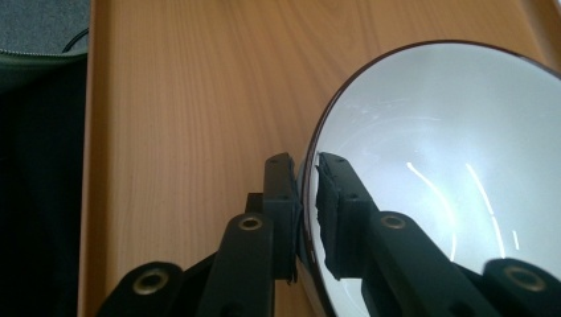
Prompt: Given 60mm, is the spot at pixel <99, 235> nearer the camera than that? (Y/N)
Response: N

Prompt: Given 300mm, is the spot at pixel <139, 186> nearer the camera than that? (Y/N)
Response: Y

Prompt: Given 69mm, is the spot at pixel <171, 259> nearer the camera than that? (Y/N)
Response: N

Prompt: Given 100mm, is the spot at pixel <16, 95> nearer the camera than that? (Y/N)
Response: N

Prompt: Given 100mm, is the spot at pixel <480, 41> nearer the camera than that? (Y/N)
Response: N

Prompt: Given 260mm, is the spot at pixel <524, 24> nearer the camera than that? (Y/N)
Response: Y

